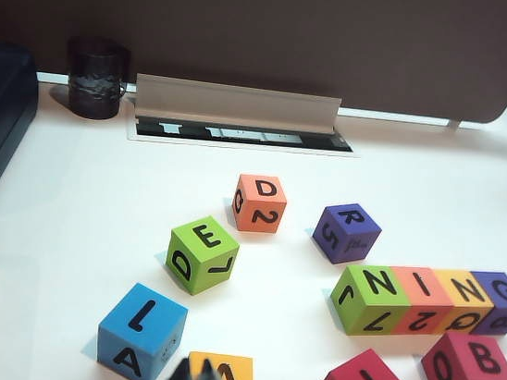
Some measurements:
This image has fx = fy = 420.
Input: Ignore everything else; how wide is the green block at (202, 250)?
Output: 7.0 cm
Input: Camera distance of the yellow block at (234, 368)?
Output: 31.5 cm
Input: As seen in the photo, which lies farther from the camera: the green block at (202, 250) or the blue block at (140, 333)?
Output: the green block
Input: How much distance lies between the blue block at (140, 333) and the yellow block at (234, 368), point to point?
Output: 7.6 cm
